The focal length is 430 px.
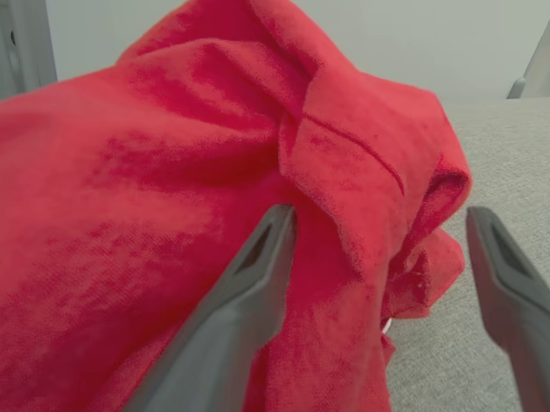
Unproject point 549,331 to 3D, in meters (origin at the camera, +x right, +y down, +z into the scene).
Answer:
(0.046, 0.022, 0.065)

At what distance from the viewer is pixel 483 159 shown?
311 millimetres

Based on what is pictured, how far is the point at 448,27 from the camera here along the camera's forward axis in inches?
27.58

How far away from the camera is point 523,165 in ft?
1.019

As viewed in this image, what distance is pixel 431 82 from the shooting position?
0.772m

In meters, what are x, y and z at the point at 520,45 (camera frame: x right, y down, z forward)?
(0.518, -0.342, 0.809)

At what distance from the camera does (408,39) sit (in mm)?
686

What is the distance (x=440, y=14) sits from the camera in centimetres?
67.2

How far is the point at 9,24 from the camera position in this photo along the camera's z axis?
1.584 ft

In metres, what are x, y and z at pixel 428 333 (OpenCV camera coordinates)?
(0.069, 0.058, 0.186)

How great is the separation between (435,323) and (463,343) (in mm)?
15

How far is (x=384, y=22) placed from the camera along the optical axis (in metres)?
0.645

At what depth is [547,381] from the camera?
6.0cm
